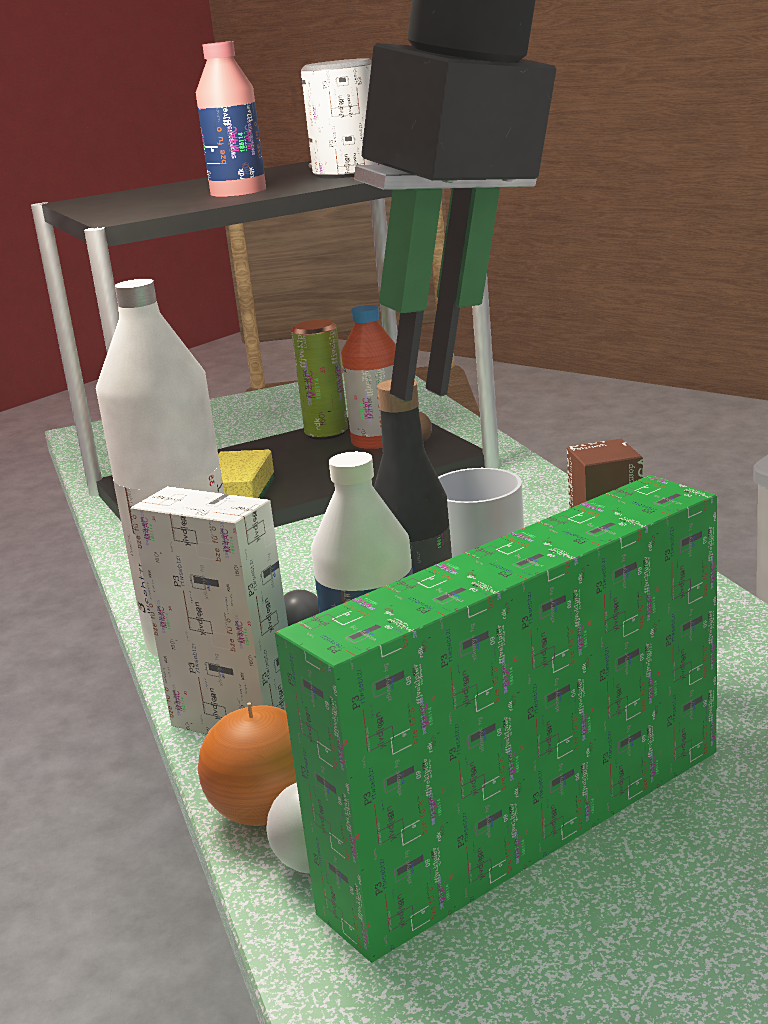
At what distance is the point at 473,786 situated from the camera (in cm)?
73.1

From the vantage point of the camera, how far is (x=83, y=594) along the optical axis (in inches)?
110.72

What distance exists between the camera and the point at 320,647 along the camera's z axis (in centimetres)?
66.5

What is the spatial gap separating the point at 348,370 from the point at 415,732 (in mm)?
803

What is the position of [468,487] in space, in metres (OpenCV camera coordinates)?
(0.077, -0.022, 1.160)

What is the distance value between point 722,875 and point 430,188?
458mm

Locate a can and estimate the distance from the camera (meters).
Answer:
[320,379], 1.481 meters

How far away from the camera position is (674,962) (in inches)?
27.39

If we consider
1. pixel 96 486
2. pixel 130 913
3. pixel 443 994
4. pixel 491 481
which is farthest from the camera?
pixel 130 913

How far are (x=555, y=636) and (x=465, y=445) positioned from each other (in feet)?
2.36

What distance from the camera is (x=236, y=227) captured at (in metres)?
2.41

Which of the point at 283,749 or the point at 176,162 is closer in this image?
the point at 283,749

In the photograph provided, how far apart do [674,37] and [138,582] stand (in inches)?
111.75

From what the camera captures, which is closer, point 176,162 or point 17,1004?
point 17,1004

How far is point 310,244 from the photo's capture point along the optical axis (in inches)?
96.07

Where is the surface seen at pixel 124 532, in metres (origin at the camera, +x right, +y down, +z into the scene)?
(-0.215, 0.017, 1.056)

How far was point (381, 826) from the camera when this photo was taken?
27.33 inches

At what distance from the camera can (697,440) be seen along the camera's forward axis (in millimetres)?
3326
